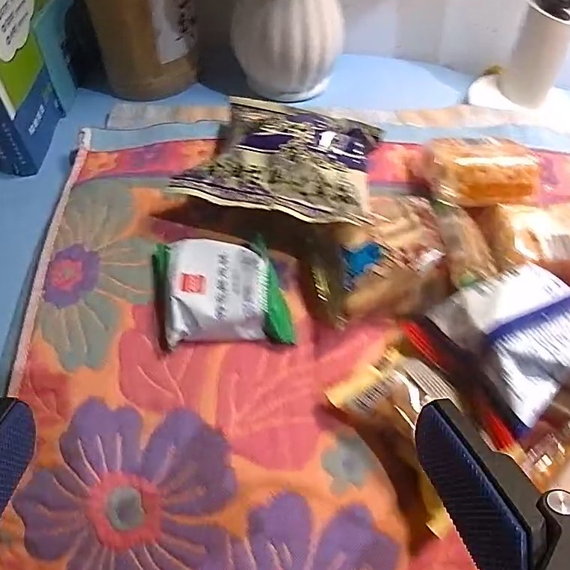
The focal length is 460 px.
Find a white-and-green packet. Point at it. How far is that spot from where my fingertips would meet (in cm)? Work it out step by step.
Where the fingertips would meet: pixel (218, 392), depth ≈ 13.1 cm
White-and-green packet: pixel (220, 295), depth ≈ 23.8 cm
Forward = object depth − fingertip depth = 23.8 − 13.1 = 10.7 cm
Right of the fingertips ≈ 0.1 cm
Down from the fingertips ≈ -2.3 cm
Distance = √(forward² + right² + down²) = √(10.7² + 0.1² + (-2.3)²) = 10.9 cm
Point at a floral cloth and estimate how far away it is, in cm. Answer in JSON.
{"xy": [187, 550], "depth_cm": 18.5}
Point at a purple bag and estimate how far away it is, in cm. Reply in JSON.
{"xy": [284, 169], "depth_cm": 24.9}
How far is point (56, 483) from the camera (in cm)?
20.6
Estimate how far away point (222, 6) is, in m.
0.386
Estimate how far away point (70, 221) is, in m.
0.298
